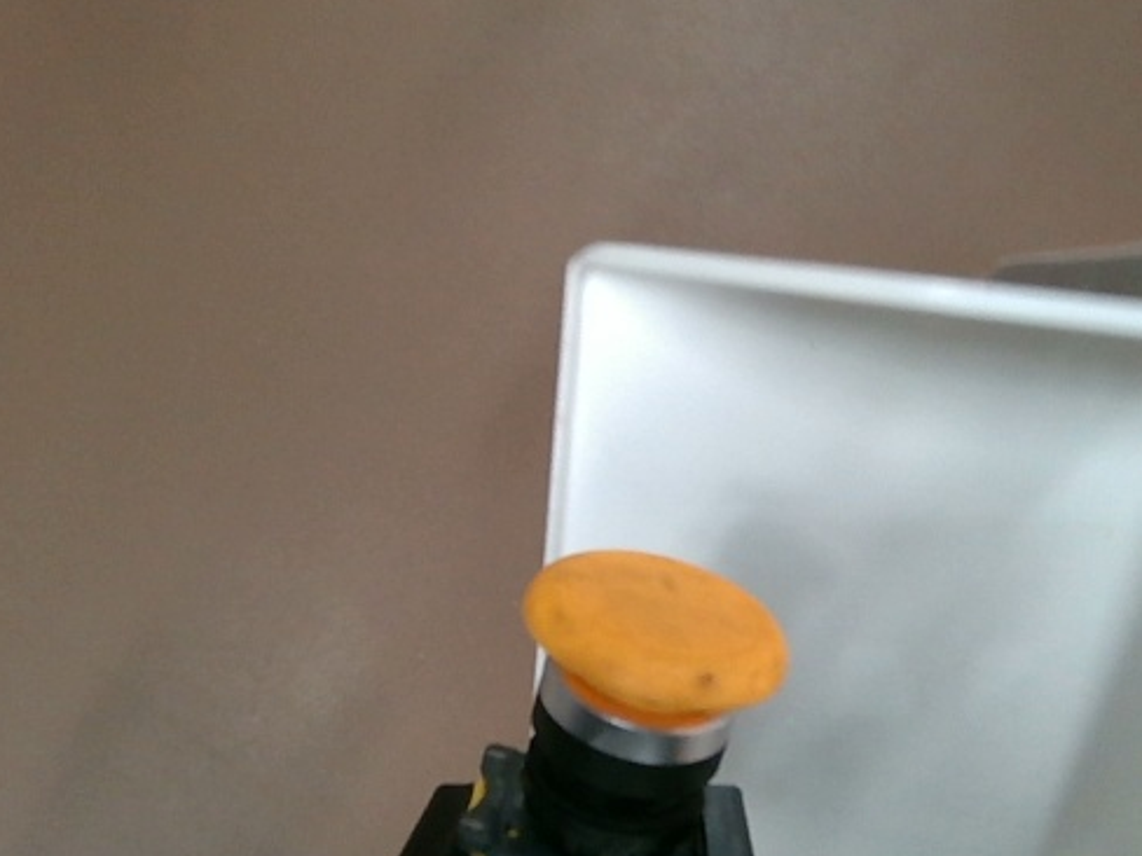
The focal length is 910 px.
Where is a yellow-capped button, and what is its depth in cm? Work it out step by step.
Location: (658, 642)
Edges: (527, 590), (778, 687)
Size in pixels = √((778 − 527)² + (687 − 590)²) = 269 px
Actual size ≈ 3.8 cm
Distance = focal length × actual size ÷ size in pixels = 910 × 3.8 ÷ 269 = 12.9 cm
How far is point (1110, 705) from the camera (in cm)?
21.7
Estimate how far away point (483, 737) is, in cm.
51.3
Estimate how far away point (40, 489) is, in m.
0.503
